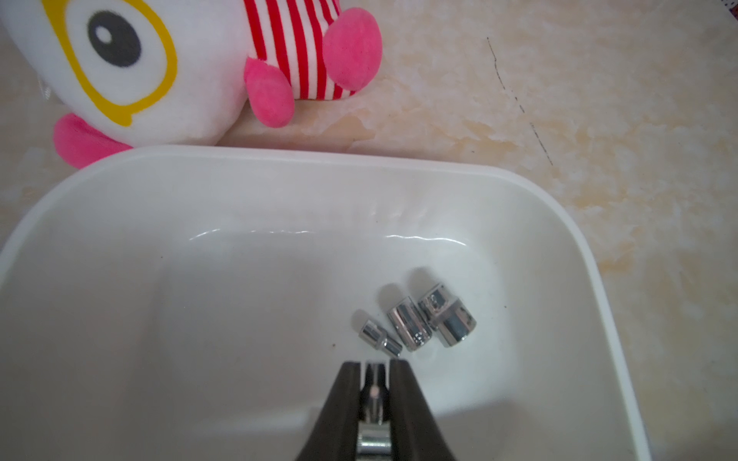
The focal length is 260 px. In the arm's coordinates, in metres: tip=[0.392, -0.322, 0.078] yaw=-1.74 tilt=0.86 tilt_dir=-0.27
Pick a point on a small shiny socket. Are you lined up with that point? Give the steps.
Small shiny socket: at (374, 393)
Where the gripper would land if it went straight down: (372, 374)
Error right in the picture ~ -0.001 m
Error up in the picture ~ -0.003 m
Picture right, in the arm's axes = (cos(yaw), sin(yaw)) = (cos(-1.74), sin(-1.74)) = (-0.168, -0.986)
Picture up, in the arm's axes = (-sin(yaw), cos(yaw)) = (0.986, -0.168)
Move = error right * picture right + error up * picture up = -0.001 * (-0.168, -0.986) + (-0.003) * (0.986, -0.168) = (-0.003, 0.001) m
Target = tip + move = (0.392, -0.322) + (-0.003, 0.001) = (0.389, -0.321) m
Distance to move = sqrt((-0.003)**2 + 0.001**2) = 0.003 m
Lined up (within 0.02 m)? 0.003 < 0.02, so yes
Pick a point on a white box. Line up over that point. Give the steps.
White box: at (319, 158)
Where the gripper would land if it went straight down: (372, 374)
Error right in the picture ~ -0.025 m
Error up in the picture ~ 0.087 m
Picture right, in the arm's axes = (cos(yaw), sin(yaw)) = (cos(-1.74), sin(-1.74)) = (-0.168, -0.986)
Picture up, in the arm's axes = (-sin(yaw), cos(yaw)) = (0.986, -0.168)
Move = error right * picture right + error up * picture up = -0.025 * (-0.168, -0.986) + 0.087 * (0.986, -0.168) = (0.090, 0.010) m
Target = tip + move = (0.392, -0.322) + (0.090, 0.010) = (0.482, -0.312) m
Distance to move = sqrt(0.090**2 + 0.010**2) = 0.091 m
Lined up already (within 0.02 m)? 0.091 >= 0.02, so no
